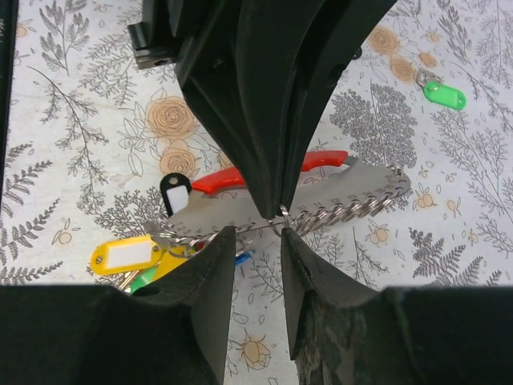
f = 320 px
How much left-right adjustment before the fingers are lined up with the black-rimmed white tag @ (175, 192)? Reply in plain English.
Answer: The side offset from the fingertips to the black-rimmed white tag @ (175, 192) works out to 5.9 centimeters left.
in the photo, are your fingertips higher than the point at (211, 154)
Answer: No.
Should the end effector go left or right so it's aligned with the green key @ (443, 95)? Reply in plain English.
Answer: With respect to the fingers, the green key @ (443, 95) is located on the right.
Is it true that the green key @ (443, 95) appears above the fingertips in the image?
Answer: Yes.
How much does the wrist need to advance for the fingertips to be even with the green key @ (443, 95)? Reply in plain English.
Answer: Measured along the approach axis, the fingertips are short of the green key @ (443, 95) by 19.8 centimeters.
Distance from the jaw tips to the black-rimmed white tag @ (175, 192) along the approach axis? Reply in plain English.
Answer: Along the tool axis, the black-rimmed white tag @ (175, 192) sits beyond the tool tip by 6.3 centimeters.
